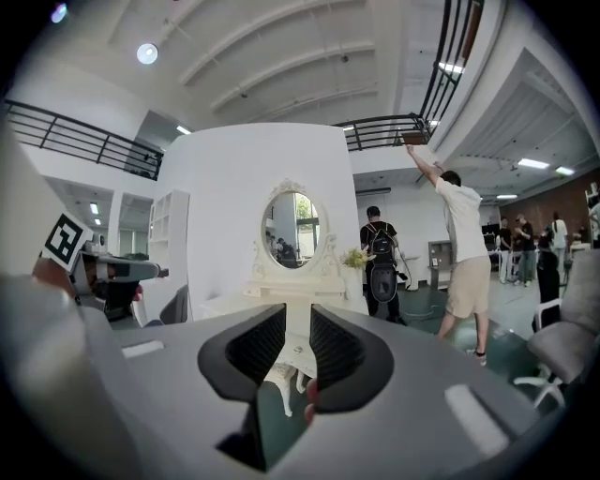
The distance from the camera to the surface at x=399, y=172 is 231.2 centimetres.
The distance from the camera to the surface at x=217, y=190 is 143.8 centimetres.
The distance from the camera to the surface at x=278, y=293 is 96.3 centimetres.
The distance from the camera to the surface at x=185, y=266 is 162.4 centimetres.
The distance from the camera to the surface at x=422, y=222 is 286.6 centimetres.
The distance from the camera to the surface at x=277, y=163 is 114.9 centimetres.
